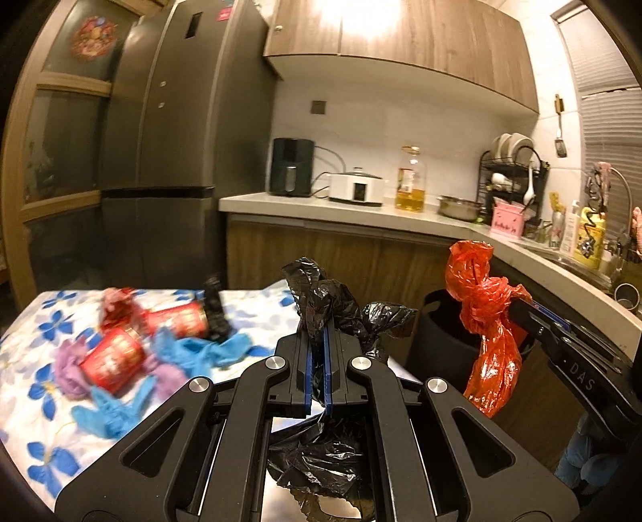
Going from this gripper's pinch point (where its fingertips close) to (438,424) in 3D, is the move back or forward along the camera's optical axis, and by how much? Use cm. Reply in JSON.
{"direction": "back", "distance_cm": 8.0}

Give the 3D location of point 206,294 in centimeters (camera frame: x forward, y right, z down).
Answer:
(32.2, -16.1, 5.6)

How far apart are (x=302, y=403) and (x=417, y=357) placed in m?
0.338

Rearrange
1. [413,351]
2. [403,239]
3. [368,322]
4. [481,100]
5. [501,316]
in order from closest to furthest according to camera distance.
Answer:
1. [368,322]
2. [501,316]
3. [413,351]
4. [403,239]
5. [481,100]

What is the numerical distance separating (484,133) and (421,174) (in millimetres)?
663

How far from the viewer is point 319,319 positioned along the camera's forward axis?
109mm

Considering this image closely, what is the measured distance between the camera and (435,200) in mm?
1322

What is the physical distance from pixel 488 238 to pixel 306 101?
48.02 inches

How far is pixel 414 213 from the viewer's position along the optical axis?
1.026m

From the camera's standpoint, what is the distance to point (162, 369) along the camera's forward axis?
20.8 centimetres

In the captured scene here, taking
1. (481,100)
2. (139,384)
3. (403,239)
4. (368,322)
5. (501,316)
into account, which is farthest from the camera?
(481,100)

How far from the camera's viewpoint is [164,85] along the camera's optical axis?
649 mm

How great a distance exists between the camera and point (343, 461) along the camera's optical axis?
0.071 meters

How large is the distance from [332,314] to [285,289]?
47.6 cm

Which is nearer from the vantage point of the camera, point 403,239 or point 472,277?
point 472,277

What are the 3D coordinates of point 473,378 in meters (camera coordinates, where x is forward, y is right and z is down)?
(0.138, 0.115, 0.091)

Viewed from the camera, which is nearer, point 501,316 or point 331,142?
point 501,316

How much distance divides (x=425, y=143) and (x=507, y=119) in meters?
0.674

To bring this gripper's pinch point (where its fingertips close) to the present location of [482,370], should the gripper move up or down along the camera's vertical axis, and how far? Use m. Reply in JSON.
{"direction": "down", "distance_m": 0.048}

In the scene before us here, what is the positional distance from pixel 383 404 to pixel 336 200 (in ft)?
3.648

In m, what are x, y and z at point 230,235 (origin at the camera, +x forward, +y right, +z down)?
(0.942, -0.356, -0.081)

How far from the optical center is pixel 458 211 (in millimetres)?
1107

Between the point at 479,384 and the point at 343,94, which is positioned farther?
the point at 343,94

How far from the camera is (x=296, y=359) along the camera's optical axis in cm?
8.8

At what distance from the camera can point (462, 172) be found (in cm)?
125.3

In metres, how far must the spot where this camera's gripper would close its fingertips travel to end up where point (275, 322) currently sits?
0.320

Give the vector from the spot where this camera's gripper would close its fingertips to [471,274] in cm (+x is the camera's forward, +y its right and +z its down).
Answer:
(3.2, 11.9, -2.0)
